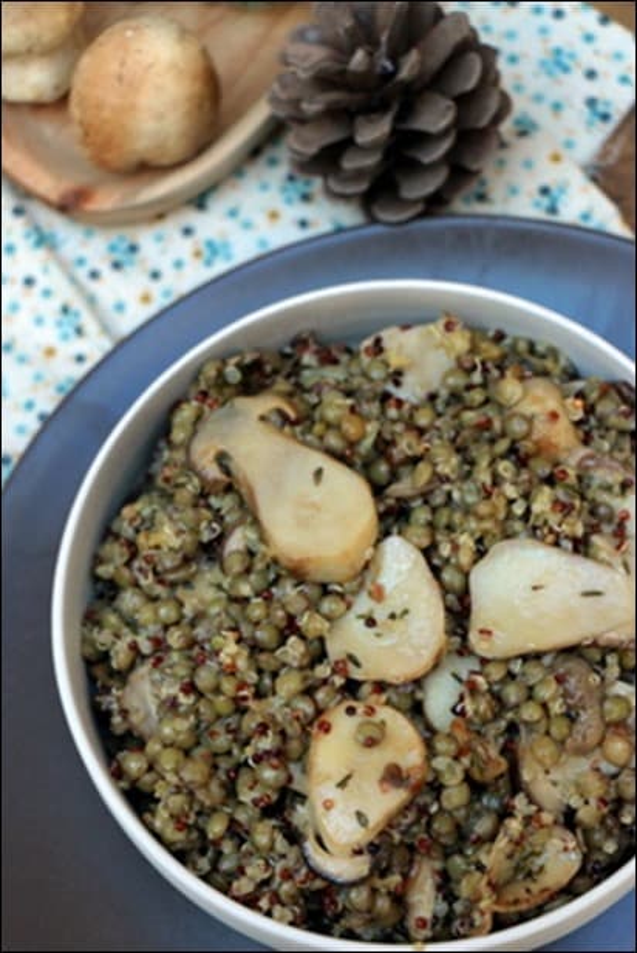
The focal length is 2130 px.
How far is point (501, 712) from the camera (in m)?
0.441
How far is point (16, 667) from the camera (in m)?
0.491
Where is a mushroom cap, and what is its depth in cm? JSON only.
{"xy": [144, 95], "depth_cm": 53.5}
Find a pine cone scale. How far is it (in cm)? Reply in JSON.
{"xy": [429, 113], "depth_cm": 51.6}
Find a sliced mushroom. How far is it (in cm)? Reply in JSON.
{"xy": [291, 489], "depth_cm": 44.9}
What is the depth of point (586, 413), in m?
0.466
